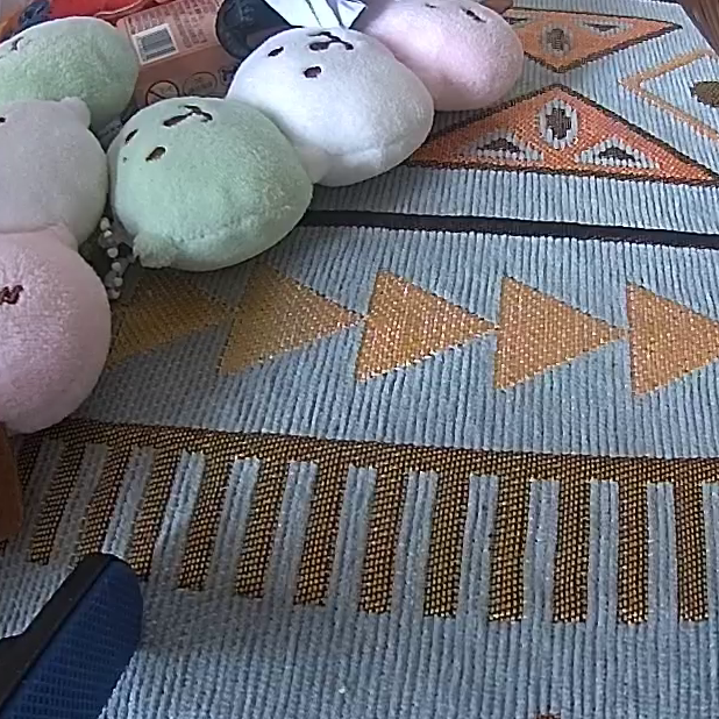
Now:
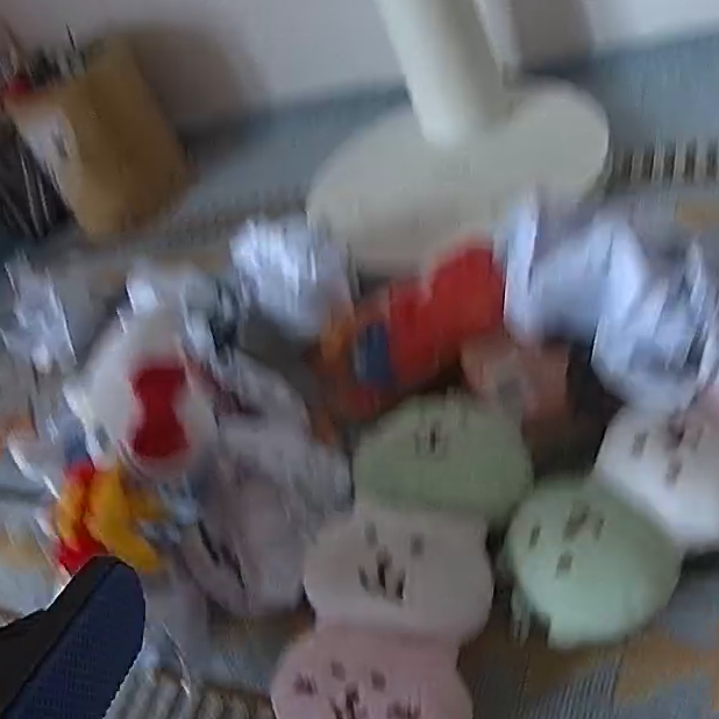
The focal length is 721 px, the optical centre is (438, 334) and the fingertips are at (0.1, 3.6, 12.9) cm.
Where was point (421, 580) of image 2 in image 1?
[2, 158]
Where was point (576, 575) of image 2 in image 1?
[166, 166]
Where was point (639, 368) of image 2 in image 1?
out of view
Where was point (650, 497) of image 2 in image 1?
[280, 103]
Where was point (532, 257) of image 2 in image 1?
out of view
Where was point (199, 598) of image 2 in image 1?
out of view
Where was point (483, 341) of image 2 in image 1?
[143, 12]
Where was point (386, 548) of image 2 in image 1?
out of view
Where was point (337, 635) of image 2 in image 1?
out of view
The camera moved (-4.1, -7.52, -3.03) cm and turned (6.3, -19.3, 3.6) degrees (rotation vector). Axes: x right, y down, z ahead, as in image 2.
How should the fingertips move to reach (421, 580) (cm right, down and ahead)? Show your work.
In image 1: (2, 158)
Lens distortion: too large to triangulate
Depth ≈ 17.7 cm
Right of the camera ≈ -0.4 cm
Down from the camera ≈ 6.3 cm
Offset = (right, down, depth) - fingertips = (-0.4, 6.3, 17.7) - (0.1, 3.6, 12.9) = (-0.5, 2.7, 4.8) cm
Between the fingers? no
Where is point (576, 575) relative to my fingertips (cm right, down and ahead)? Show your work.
In image 1: (166, 166)
Lens distortion: large, but it mostly cancels out here
Corrected for the turn = (166, 166) rotated by (-6.3, 19.3, -3.6) degrees = (417, 265)
Disparity in y = 265 - 575 = -310 px
Pixels from centre = 265 - 334 = -69 px
Depth = (focal length × move down - pixels from centre × move ahead) / disparity = (721 × (-7.52) - (-69) × (-3.03)) / (-310) = (-5421.92 - 209.07) / (-310) = -5630.99 / (-310) = 18.2 cm
Right of the camera ≈ 3.7 cm
Down from the camera ≈ 6.4 cm
Offset = (right, down, depth) - fingertips = (3.7, 6.4, 18.2) - (0.1, 3.6, 12.9) = (3.6, 2.8, 5.3) cm
Between the fingers? no
